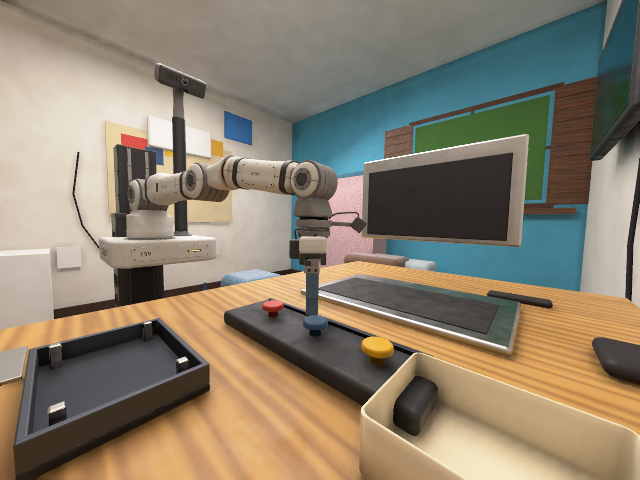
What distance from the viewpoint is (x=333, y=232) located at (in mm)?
3134

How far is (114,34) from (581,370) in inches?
145.27

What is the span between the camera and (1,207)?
1987 millimetres

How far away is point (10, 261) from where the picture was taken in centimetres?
168.6

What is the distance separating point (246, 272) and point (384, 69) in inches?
107.51

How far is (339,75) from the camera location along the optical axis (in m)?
2.829

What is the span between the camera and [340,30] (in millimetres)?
2169

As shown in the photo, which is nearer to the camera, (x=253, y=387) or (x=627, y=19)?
(x=253, y=387)

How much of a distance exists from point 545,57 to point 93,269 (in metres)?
4.638

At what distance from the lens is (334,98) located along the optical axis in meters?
3.352

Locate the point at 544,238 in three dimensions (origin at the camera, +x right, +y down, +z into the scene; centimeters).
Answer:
(198.2, -1.3, 212.2)

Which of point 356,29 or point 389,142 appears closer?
point 356,29

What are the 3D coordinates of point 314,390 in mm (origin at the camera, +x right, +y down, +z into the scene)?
(-7, 202, 322)

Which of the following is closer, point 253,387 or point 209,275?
point 253,387

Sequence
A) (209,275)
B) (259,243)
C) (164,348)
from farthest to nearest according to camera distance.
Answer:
(259,243), (209,275), (164,348)

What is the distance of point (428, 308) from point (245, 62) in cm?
312.6

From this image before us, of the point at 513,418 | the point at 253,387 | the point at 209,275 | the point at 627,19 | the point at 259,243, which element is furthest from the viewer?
the point at 259,243

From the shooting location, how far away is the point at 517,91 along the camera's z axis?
7.229 feet

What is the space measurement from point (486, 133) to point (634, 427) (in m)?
2.761

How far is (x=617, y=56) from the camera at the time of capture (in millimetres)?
931

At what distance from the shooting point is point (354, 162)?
11.169 feet

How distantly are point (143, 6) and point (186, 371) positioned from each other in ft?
9.652

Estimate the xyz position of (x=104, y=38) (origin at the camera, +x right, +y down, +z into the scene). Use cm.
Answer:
(-207.4, -193.9, 231.4)
